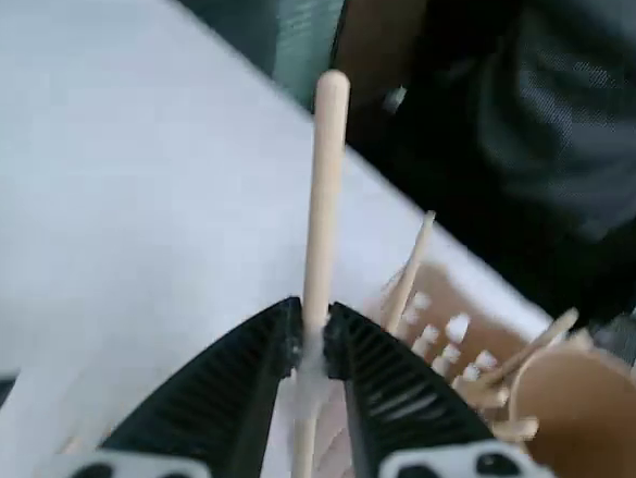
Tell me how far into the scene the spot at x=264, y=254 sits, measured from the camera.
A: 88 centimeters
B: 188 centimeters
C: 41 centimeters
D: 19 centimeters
C

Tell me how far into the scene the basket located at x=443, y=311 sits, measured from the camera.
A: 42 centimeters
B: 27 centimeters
B

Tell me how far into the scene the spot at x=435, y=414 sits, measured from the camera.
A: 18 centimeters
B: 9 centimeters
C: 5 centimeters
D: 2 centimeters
B

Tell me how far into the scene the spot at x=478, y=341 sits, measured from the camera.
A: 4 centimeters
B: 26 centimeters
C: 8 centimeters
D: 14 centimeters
B

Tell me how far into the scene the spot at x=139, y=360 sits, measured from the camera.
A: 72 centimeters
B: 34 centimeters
B

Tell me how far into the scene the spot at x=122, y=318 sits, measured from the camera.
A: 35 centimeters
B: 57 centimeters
A

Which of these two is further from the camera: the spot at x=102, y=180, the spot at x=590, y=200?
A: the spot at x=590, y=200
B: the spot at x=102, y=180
A

